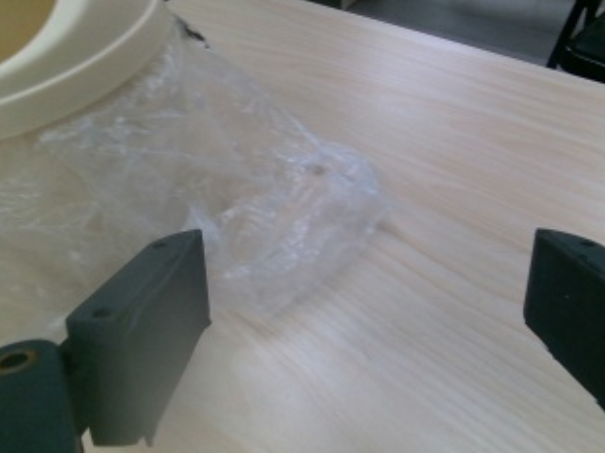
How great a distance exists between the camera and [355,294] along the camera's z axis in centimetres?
24.5

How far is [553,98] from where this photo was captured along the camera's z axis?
330 mm

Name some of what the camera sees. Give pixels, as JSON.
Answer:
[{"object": "rumpled film", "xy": [211, 197]}]

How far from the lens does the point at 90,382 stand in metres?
0.07

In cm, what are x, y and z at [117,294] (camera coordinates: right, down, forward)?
(-3.1, 1.1, 7.3)

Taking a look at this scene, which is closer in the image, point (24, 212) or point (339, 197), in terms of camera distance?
point (24, 212)

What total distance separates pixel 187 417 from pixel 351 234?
13.2cm

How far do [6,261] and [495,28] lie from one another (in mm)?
1856

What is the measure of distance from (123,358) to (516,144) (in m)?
0.31

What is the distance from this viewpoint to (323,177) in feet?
0.94

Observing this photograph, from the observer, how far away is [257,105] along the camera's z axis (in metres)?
0.29

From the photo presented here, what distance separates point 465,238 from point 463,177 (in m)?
0.05

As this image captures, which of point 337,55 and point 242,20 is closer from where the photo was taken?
point 337,55

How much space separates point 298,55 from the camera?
41.0 cm

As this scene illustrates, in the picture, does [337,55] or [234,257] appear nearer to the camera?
[234,257]

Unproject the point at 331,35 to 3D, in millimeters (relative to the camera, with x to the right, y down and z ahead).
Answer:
(30, -194, 427)

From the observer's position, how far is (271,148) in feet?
0.99

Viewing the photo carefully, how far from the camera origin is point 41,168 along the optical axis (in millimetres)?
182
